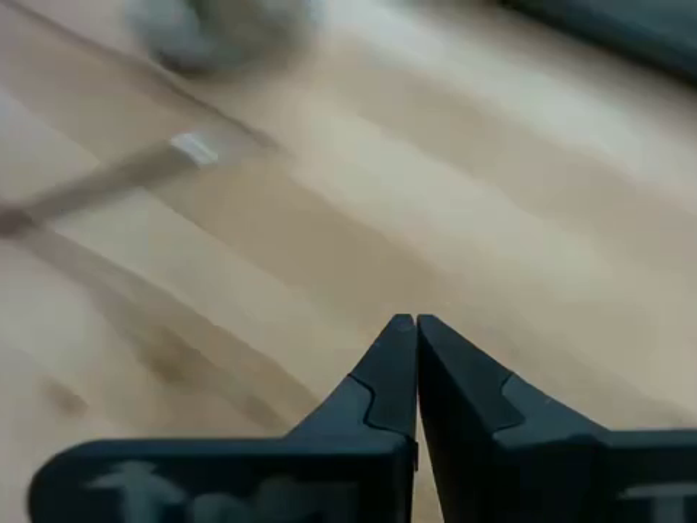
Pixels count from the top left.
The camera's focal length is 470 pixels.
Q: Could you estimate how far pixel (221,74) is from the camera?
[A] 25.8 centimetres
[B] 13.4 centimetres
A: A
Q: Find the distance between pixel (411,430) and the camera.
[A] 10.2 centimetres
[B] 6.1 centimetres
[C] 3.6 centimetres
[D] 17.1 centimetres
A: B
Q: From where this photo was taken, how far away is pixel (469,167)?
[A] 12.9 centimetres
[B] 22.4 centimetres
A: B
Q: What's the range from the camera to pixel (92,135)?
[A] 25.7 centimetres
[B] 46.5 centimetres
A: A
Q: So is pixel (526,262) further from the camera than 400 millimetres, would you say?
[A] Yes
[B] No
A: B
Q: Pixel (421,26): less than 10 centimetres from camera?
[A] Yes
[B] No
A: B
